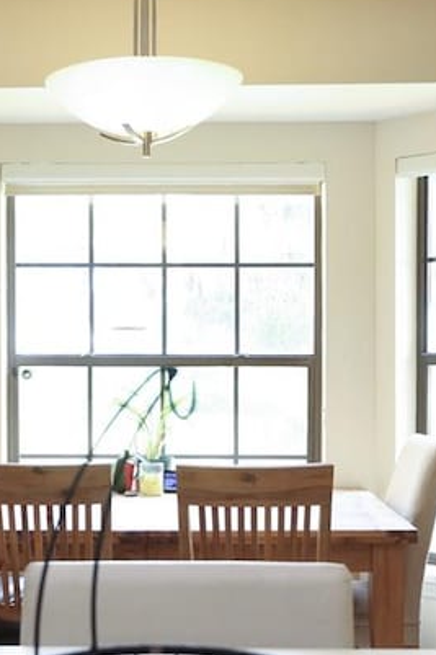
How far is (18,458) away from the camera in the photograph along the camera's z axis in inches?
156

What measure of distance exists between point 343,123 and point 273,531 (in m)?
1.85

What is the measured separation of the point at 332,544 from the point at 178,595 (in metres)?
1.16

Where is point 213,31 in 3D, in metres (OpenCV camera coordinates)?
(-0.02, -0.93, 3.25)

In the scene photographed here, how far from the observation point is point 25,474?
2511mm

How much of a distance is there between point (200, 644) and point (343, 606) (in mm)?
238

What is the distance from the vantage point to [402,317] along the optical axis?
3.86 meters

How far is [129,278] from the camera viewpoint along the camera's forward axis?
13.1 feet

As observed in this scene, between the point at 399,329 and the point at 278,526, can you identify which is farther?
the point at 399,329

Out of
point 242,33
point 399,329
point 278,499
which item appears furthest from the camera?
point 399,329

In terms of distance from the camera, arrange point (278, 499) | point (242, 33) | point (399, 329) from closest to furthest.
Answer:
point (278, 499)
point (242, 33)
point (399, 329)

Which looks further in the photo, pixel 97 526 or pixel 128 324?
pixel 128 324

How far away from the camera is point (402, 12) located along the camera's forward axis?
10.7 ft

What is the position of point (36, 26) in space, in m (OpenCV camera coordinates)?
(-0.58, -0.95, 3.24)

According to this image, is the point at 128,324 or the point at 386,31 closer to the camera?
the point at 386,31

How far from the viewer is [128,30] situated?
3241mm

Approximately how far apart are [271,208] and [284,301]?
0.36 meters

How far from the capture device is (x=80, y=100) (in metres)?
2.47

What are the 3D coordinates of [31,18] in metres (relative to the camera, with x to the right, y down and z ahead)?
(-0.59, -0.98, 3.24)

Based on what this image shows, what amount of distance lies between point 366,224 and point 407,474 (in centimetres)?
110

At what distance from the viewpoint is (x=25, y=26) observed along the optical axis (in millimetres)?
3243

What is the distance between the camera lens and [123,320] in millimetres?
3991

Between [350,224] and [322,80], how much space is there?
0.77m
